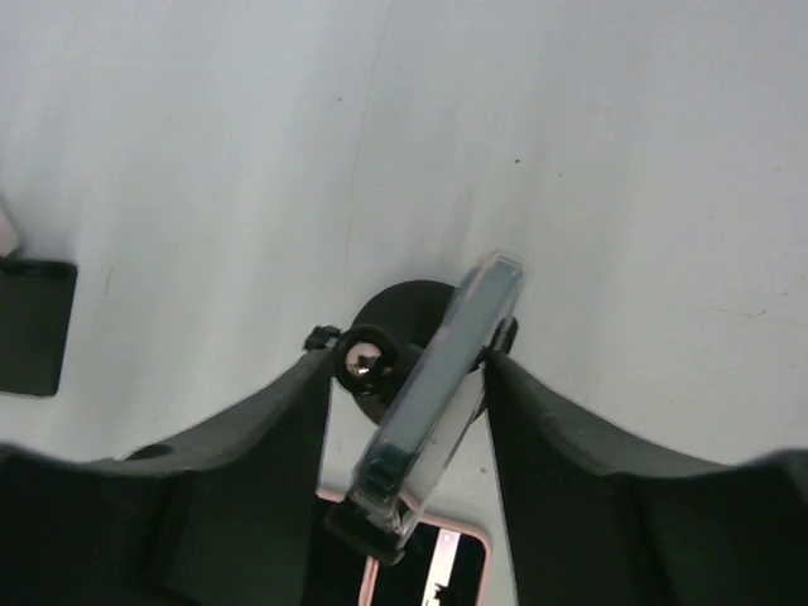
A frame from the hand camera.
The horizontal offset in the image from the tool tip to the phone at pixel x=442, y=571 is 2 cm right.
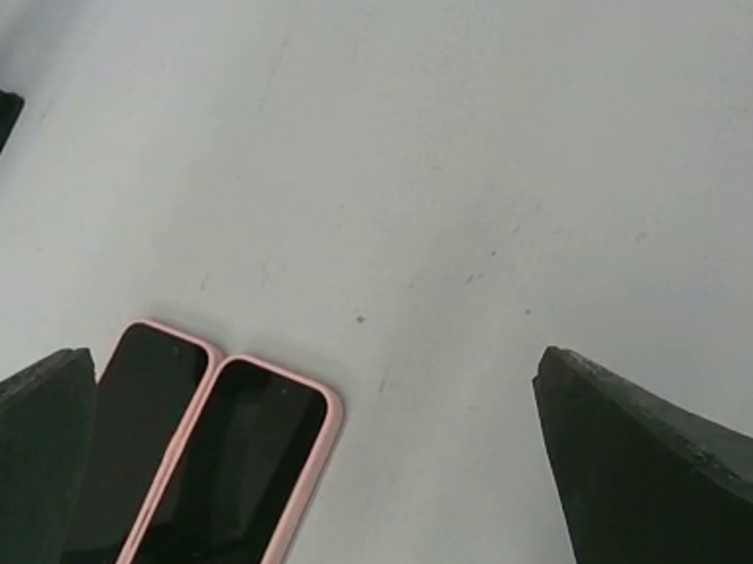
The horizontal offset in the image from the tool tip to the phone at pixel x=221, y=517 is 5 cm left.
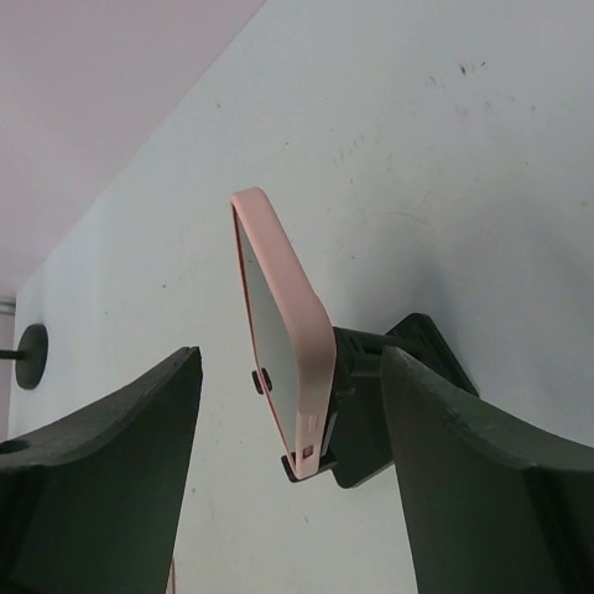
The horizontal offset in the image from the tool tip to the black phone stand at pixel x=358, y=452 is 4 cm right.
